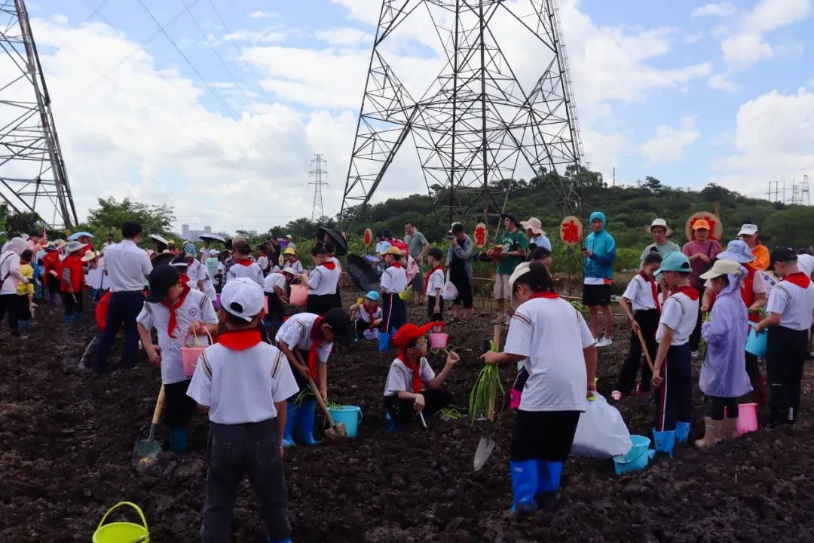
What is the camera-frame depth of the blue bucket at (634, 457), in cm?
444.5
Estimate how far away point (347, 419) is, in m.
5.438
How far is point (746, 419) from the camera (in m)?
5.195
